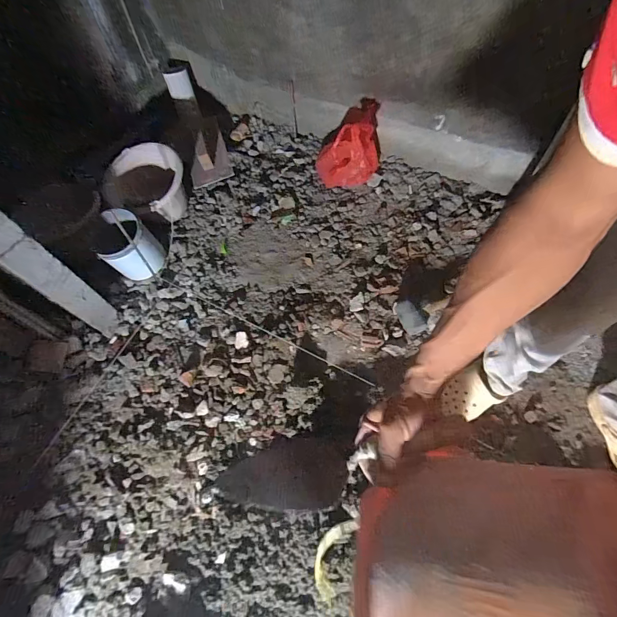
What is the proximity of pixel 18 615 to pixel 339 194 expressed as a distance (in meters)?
1.309

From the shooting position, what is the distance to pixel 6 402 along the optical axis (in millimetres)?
837

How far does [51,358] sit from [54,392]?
0.089 m

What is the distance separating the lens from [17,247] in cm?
66.4

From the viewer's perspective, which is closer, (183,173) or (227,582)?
(227,582)

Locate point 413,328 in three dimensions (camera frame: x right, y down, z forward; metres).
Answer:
(0.281, 0.052, 0.923)

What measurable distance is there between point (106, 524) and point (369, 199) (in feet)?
3.768

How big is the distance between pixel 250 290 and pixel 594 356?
0.947 metres

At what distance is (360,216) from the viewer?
114.9 cm

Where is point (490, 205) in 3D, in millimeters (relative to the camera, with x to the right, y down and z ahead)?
(585, -330, 1107)

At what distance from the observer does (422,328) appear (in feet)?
3.071

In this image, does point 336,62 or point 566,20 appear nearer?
point 566,20

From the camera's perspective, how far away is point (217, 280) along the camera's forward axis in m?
1.053

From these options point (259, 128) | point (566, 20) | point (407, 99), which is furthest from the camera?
point (259, 128)

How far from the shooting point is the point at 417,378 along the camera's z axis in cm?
40.4

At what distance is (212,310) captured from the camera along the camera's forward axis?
101.0cm

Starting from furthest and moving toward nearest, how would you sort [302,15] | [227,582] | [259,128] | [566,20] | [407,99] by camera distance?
[259,128] → [407,99] → [302,15] → [566,20] → [227,582]

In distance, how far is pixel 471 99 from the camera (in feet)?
3.119

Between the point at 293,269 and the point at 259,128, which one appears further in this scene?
the point at 259,128

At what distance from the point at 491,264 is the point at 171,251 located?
3.209ft

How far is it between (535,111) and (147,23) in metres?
1.139

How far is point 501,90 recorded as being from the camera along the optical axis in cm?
91.8

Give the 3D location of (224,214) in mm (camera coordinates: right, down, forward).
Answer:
(-281, -313, 1151)
